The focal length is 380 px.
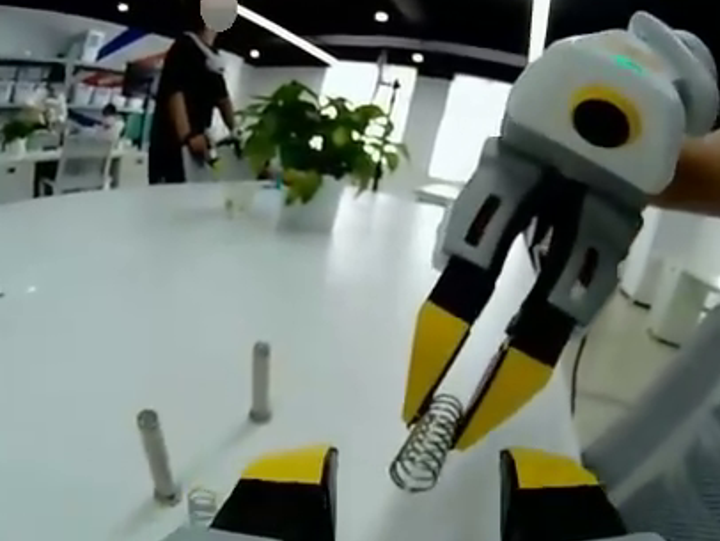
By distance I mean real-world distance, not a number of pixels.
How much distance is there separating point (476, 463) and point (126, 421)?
24.0cm

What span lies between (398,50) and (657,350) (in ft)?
15.536

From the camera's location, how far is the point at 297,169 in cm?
77.1

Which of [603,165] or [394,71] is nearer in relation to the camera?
[603,165]

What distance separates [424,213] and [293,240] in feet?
2.796

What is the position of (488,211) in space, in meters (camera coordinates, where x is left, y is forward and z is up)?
(-0.053, 0.149, 0.025)

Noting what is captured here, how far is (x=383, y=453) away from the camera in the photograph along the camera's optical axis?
0.745ft

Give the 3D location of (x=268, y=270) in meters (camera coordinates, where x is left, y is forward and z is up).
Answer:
(0.133, 0.536, 0.000)

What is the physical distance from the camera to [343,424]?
0.251m

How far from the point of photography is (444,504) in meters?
0.187

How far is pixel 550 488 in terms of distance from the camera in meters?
0.074

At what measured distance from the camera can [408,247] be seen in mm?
832

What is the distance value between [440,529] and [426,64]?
5319mm

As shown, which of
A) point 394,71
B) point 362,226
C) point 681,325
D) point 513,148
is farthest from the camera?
point 394,71

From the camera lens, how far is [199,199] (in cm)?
99.5

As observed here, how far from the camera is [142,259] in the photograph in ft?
1.590

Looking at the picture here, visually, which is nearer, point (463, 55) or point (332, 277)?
point (332, 277)

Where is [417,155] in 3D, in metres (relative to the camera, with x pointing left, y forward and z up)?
(-0.712, 4.653, 1.491)

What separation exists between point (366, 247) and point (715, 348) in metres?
0.646

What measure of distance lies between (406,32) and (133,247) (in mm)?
4719

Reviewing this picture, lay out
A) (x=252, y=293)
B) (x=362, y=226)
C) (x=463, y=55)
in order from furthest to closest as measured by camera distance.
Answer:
(x=463, y=55), (x=362, y=226), (x=252, y=293)

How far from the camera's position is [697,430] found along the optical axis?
163mm

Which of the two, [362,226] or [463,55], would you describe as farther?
[463,55]
